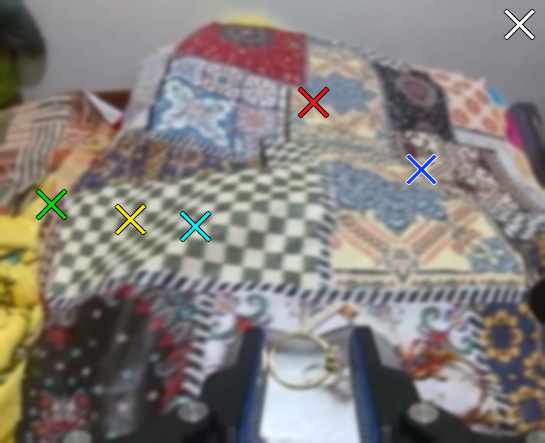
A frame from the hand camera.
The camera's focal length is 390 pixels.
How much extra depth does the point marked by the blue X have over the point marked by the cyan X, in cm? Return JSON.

{"estimate_cm": 27.2}

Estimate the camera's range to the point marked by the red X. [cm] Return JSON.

{"estimate_cm": 63.7}

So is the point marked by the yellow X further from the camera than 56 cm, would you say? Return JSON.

{"estimate": false}

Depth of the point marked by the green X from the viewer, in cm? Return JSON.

{"estimate_cm": 39.1}

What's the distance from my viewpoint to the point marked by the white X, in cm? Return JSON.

{"estimate_cm": 120.6}

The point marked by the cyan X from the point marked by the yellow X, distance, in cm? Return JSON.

{"estimate_cm": 8.5}

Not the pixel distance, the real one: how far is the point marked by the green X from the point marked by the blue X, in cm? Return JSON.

{"estimate_cm": 51.1}

